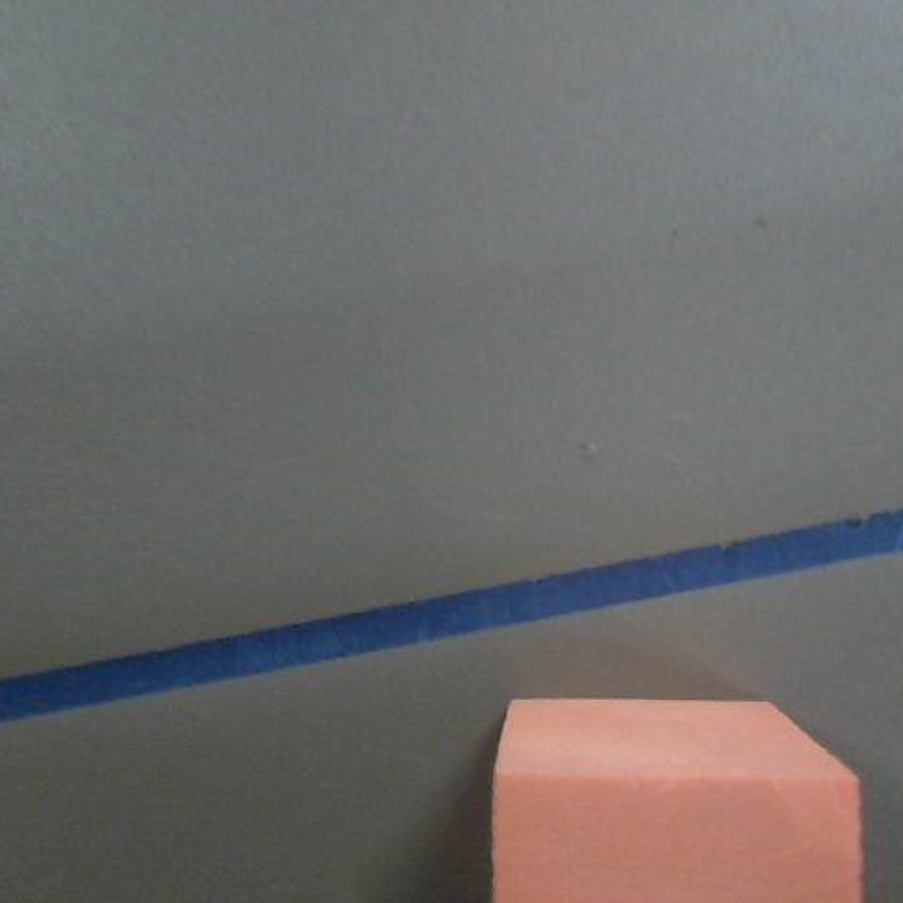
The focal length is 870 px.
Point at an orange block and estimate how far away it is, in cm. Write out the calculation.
Position in the image: (629, 800)
Edges: (493, 801), (858, 801)
Span in pixels = 858 − 493 = 365 px
Actual span ≈ 6.1 cm
Distance from the camera = focal length × actual span / span in pixels = 870 × 6.1 / 365 = 14.5 cm
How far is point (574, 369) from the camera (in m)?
0.213
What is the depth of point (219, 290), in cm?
21.3
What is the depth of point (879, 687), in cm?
20.9
